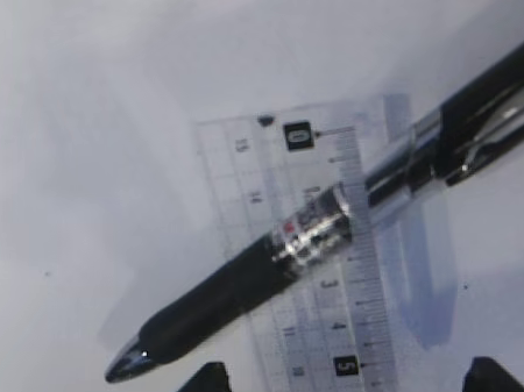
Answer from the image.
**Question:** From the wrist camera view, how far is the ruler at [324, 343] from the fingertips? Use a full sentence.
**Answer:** Measured from the fingertips, the ruler at [324, 343] is 0.8 cm away.

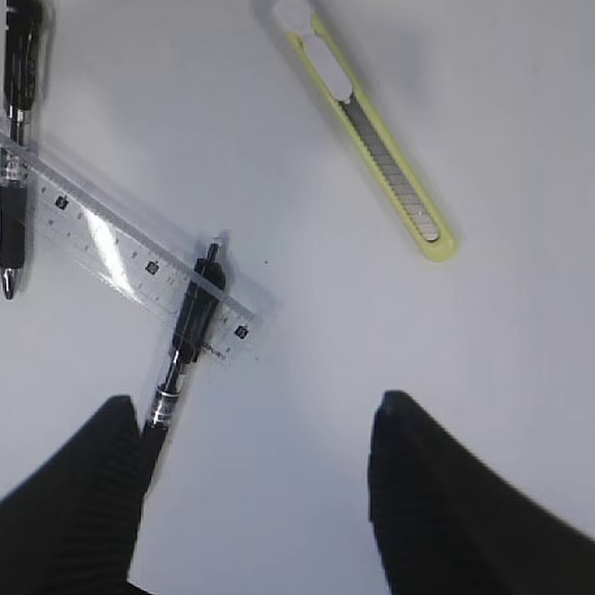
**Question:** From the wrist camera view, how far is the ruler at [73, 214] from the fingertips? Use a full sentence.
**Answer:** Measured from the fingertips, the ruler at [73, 214] is 19.5 cm away.

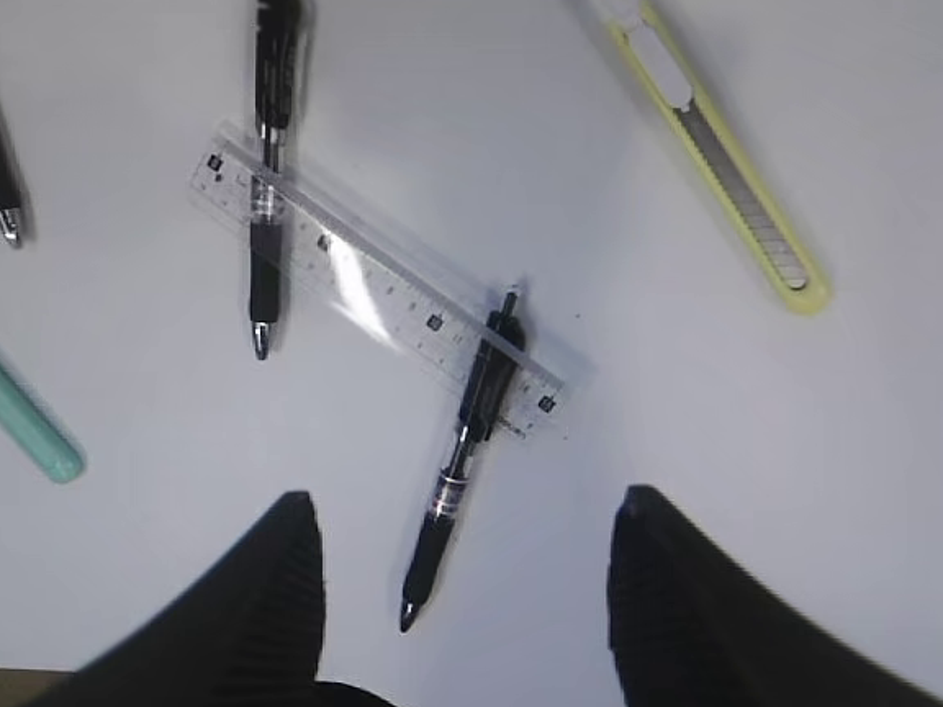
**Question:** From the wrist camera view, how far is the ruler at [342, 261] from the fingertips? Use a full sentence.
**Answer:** Measured from the fingertips, the ruler at [342, 261] is 18.8 cm away.

